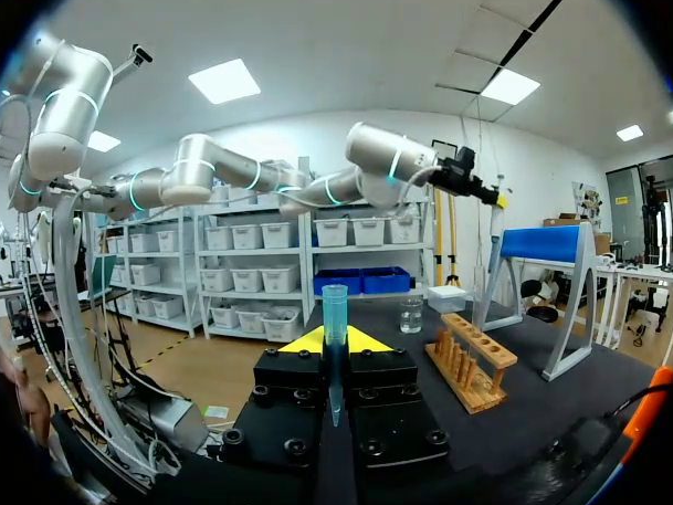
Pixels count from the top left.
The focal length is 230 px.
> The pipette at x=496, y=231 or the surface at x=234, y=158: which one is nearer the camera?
pipette at x=496, y=231
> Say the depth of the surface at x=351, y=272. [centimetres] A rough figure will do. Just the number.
245
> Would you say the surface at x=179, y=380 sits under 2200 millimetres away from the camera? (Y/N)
Y
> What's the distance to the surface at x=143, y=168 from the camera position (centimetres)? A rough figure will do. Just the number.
268
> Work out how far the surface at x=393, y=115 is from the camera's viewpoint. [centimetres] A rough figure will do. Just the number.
248
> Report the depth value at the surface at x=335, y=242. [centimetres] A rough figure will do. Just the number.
201
